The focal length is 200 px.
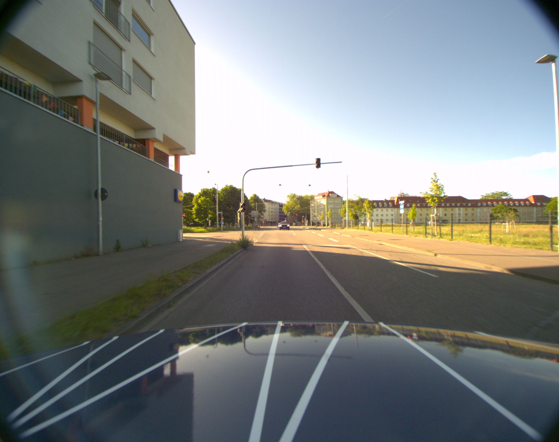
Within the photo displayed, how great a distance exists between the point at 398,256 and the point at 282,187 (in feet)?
94.9

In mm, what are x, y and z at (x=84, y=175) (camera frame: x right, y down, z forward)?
(-8549, -2061, 8559)

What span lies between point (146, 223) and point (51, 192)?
5.17m

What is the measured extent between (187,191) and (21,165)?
74.2 metres

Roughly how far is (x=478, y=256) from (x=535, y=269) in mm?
2443

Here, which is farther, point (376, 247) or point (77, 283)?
point (376, 247)

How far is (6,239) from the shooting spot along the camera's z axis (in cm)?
614

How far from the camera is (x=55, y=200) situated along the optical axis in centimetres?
745

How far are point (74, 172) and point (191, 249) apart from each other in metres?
6.18

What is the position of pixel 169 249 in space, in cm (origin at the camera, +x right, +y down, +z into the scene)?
(-667, 159, 1175)

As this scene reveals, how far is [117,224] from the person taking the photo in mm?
10238

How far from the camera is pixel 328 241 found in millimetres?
16521

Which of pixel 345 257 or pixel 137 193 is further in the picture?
pixel 137 193

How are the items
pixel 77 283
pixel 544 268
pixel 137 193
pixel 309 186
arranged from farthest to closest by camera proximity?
pixel 309 186
pixel 137 193
pixel 544 268
pixel 77 283

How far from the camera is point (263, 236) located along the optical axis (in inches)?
869

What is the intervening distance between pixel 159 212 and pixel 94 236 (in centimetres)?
489

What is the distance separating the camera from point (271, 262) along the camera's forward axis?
8140 mm

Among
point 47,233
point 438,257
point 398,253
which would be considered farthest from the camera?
point 398,253

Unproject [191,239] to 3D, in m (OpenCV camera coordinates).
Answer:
(-8.74, 1.55, 19.30)

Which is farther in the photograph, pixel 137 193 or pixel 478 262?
pixel 137 193

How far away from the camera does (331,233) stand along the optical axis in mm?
28843

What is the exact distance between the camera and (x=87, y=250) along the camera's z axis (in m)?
8.65

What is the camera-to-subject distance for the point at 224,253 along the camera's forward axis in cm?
989
